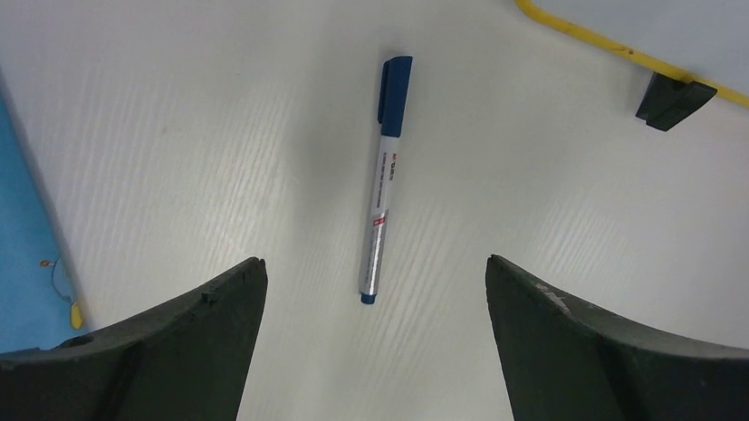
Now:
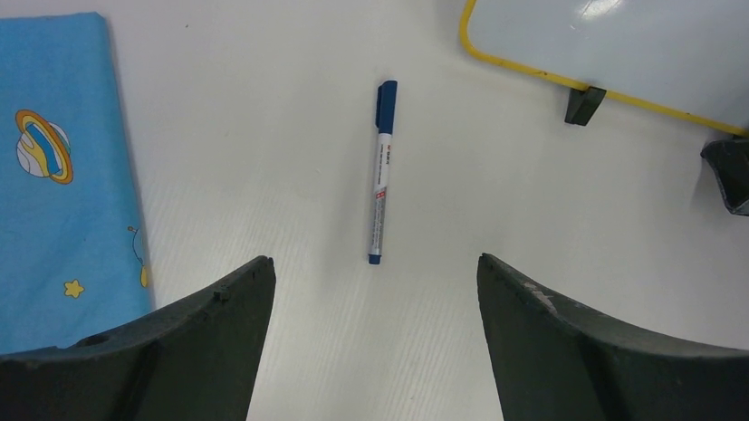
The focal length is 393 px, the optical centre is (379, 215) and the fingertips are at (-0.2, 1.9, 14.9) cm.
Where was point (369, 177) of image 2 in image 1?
[365, 195]
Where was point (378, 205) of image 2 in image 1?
[375, 235]
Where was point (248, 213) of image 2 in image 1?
[205, 235]
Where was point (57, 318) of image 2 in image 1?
out of view
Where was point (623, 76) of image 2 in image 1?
[740, 68]
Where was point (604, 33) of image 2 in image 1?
out of view
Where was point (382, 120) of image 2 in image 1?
[387, 117]
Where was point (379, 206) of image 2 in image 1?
[377, 236]
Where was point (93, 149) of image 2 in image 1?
out of view
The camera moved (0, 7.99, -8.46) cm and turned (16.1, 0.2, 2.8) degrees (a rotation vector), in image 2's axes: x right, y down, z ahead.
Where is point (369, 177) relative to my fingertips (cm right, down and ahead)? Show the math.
Same point in image 1: (365, 195)
Lens distortion: small
Corrected for the turn = (365, 195) rotated by (-16.1, -0.2, -2.8) degrees = (365, 308)
Shift in y = 308 − 177 = 131 px
Pixels from centre = 308 − 215 = 93 px
Depth = (focal length × move down − pixels from centre × move ahead) ÷ shift = (393 × 7.99 − 93 × (-8.46)) ÷ 131 = (3140.07 − (-786.78)) ÷ 131 = 3926.85 ÷ 131 = 30.0 cm
Right of the camera = (x − centre x) × depth ÷ focal length = (369 − 379) × 30.0 ÷ 393 = -0.8 cm
Down from the camera = (y − centre y) × depth ÷ focal length = (177 − 215) × 30.0 ÷ 393 = -2.9 cm
Offset = (right, down, depth) − fingertips = (-0.8, -2.9, 30.0) − (-0.2, 1.9, 14.9) = (-0.6, -4.8, 15.1) cm
Between the fingers? no
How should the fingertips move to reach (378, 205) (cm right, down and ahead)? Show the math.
Same point in image 1: (375, 235)
Lens distortion: small
Corrected for the turn = (375, 235) rotated by (-16.1, -0.2, -2.8) degrees = (377, 351)
Shift in y = 351 − 205 = 146 px
Pixels from centre = 351 − 215 = 136 px
Depth = (focal length × move down − pixels from centre × move ahead) ÷ shift = (393 × 7.99 − 136 × (-8.46)) ÷ 146 = (3140.07 − (-1150.56)) ÷ 146 = 4290.63 ÷ 146 = 29.4 cm
Right of the camera = (x − centre x) × depth ÷ focal length = (378 − 379) × 29.4 ÷ 393 = -0.1 cm
Down from the camera = (y − centre y) × depth ÷ focal length = (205 − 215) × 29.4 ÷ 393 = -0.7 cm
Offset = (right, down, depth) − fingertips = (-0.1, -0.7, 29.4) − (-0.2, 1.9, 14.9) = (0.1, -2.6, 14.5) cm
Between the fingers? no
